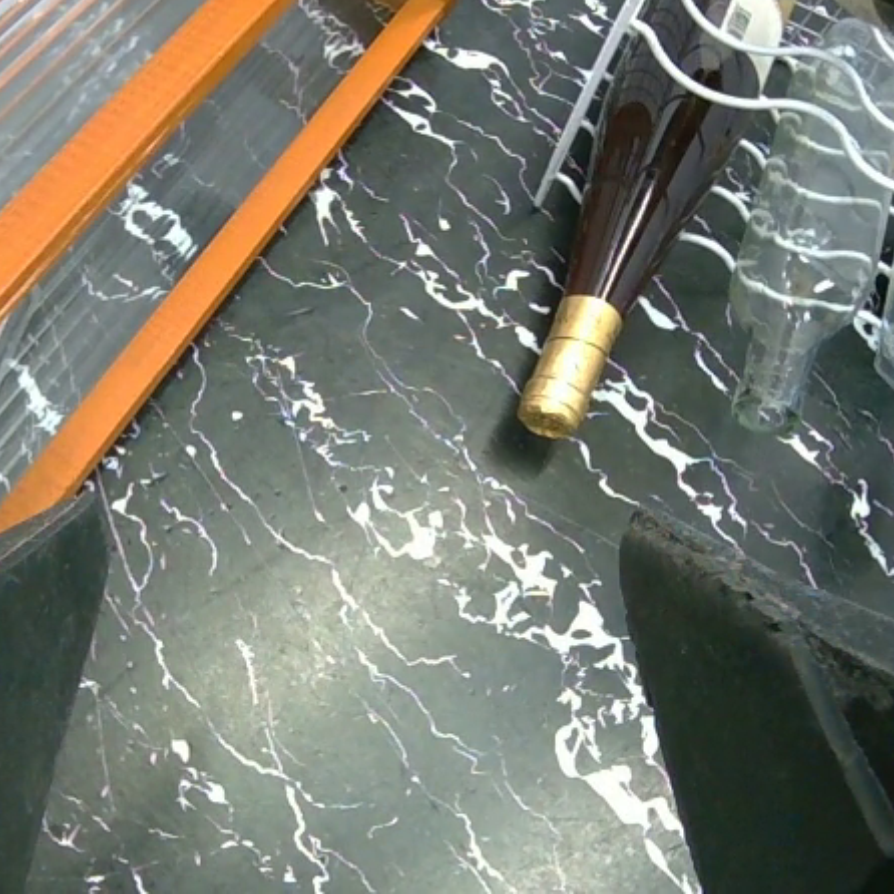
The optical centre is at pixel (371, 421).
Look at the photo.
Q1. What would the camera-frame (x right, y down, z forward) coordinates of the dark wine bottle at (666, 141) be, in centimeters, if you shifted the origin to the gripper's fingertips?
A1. (14.7, -15.5, 27.4)

